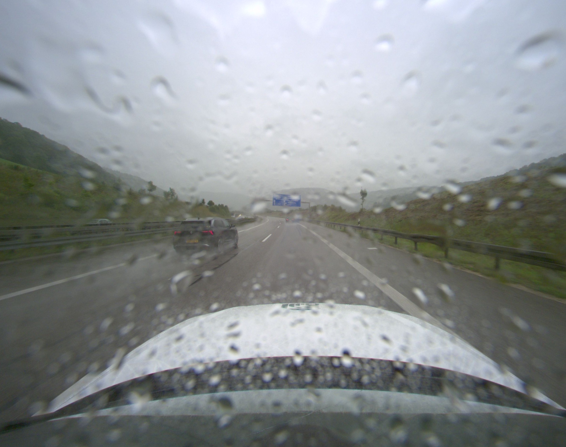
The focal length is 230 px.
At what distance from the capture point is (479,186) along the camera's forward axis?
1628 centimetres

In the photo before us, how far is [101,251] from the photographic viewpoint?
43.4 feet

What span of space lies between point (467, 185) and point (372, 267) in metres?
18.2

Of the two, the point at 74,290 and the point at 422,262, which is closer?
the point at 74,290

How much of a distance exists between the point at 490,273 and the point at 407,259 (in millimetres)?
2295

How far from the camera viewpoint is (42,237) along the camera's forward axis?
11.8 meters

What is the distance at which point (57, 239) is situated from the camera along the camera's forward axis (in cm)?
1114

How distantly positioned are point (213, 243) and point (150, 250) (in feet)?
6.94

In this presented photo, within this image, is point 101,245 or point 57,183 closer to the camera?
point 101,245

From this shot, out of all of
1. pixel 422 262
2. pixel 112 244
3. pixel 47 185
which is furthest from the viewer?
pixel 47 185

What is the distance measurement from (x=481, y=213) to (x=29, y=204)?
2024 inches

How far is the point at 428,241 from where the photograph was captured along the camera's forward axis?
851 cm

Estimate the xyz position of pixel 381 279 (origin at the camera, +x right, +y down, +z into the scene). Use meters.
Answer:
(2.33, 1.29, 5.34)

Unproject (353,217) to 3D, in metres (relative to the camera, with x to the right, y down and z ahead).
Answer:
(11.68, -0.96, 37.34)

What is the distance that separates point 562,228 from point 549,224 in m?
0.64

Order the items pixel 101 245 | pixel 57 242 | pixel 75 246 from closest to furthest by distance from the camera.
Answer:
pixel 57 242
pixel 75 246
pixel 101 245

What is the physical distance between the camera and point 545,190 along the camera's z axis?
1023 cm

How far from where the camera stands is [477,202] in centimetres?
1392

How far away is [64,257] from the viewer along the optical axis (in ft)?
37.6

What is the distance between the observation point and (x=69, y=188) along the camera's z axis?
4839cm

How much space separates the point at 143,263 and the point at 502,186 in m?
19.8

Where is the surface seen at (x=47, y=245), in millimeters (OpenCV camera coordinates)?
(-10402, 948, 10999)
